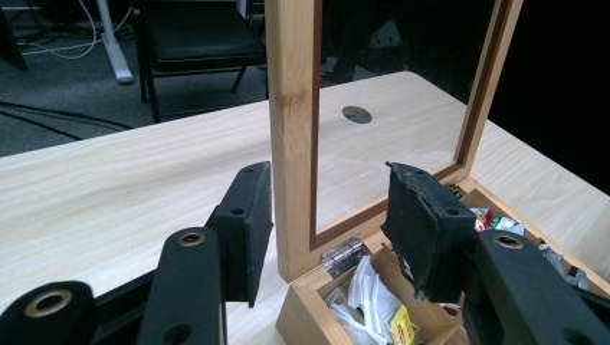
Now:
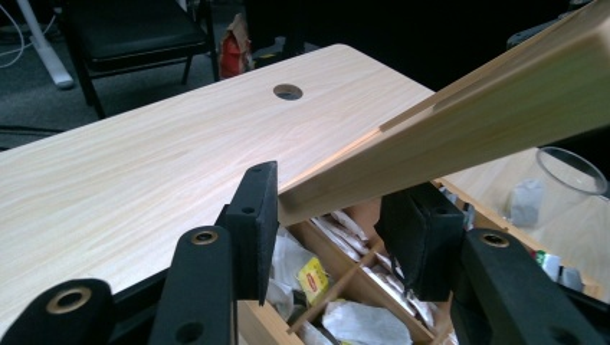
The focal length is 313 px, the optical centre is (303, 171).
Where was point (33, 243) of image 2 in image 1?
[102, 239]
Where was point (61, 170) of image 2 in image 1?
[133, 166]
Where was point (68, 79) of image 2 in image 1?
[128, 75]
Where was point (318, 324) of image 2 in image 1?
out of view
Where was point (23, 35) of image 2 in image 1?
[96, 31]
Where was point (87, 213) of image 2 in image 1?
[154, 214]
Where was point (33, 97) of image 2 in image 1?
[96, 88]
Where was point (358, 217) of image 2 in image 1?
hidden
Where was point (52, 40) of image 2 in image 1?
[120, 39]
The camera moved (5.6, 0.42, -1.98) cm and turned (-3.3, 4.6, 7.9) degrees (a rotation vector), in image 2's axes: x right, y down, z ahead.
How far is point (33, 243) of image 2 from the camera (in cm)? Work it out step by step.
Match in image 1: (102, 239)
Lens distortion: small
Corrected for the turn = (102, 239) rotated by (3.3, -4.6, -7.9) degrees = (79, 253)
Shift in x = 79 - 33 = 46 px
Pixels from centre = 79 - 303 = -224 px
Depth = (focal length * move right - pixels from centre * move ahead) / shift = (313 * 5.6 - (-224) * (-1.98)) / 46 = (1752.8 - 443.52) / 46 = 1309.28 / 46 = 28.5 cm
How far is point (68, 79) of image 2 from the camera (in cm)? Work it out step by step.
Match in image 1: (128, 75)
Lens distortion: small
Corrected for the turn = (128, 75) rotated by (3.3, -4.6, -7.9) degrees = (76, 78)
Shift in x = 76 - 68 = 8 px, too small to triangulate
Depth by eye: about 138.7 cm
